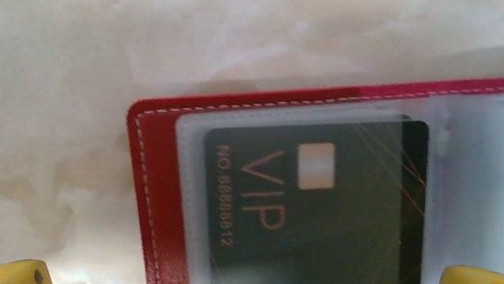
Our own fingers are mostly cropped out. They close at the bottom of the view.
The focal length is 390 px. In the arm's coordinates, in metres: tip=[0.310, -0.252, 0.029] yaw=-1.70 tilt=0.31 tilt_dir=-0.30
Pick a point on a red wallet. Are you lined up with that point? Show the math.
Red wallet: pixel (154, 227)
Spot straight below the gripper: (243, 274)
Error right in the picture ~ -0.023 m
Error up in the picture ~ 0.011 m
Picture right, in the arm's axes = (cos(yaw), sin(yaw)) = (cos(-1.70), sin(-1.70)) = (-0.129, -0.992)
Picture up, in the arm's axes = (-sin(yaw), cos(yaw)) = (0.992, -0.129)
Move = error right * picture right + error up * picture up = -0.023 * (-0.129, -0.992) + 0.011 * (0.992, -0.129) = (0.014, 0.021) m
New position = tip + move = (0.310, -0.252) + (0.014, 0.021) = (0.324, -0.231) m
Distance to move = sqrt(0.014**2 + 0.021**2) = 0.025 m
Lined up (within 0.02 m)? 0.025 >= 0.02, so no
